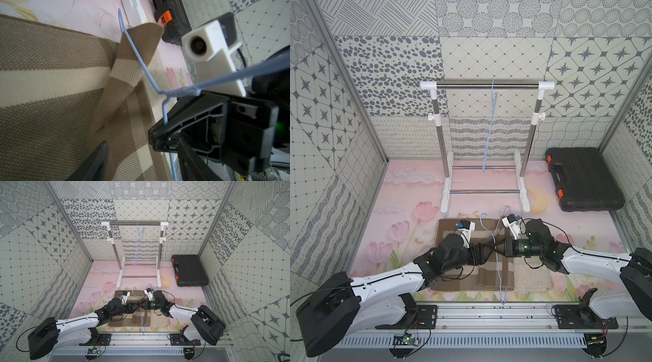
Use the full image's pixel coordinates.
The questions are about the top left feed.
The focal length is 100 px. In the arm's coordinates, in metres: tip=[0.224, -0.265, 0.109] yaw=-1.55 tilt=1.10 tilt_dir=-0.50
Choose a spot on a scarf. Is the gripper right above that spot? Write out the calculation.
Scarf: pixel (47, 78)
Spot straight below the gripper: (108, 142)
Offset right in the image ≈ -0.083 m
Offset up in the image ≈ 0.063 m
Image right, in the arm's axes = (cos(yaw), sin(yaw)) = (cos(-1.55), sin(-1.55)) = (0.021, -1.000)
Image up, in the arm's axes = (-sin(yaw), cos(yaw)) = (1.000, 0.021)
Move = offset right × image right + offset up × image up = -0.083 × (0.021, -1.000) + 0.063 × (1.000, 0.021) = (0.061, 0.084) m
Target = tip + move = (0.224, -0.265) + (0.061, 0.084) = (0.285, -0.181) m
Distance to move = √(0.061² + 0.084²) = 0.104 m
Lined up (within 0.02 m)? 0.104 ≥ 0.02, so no
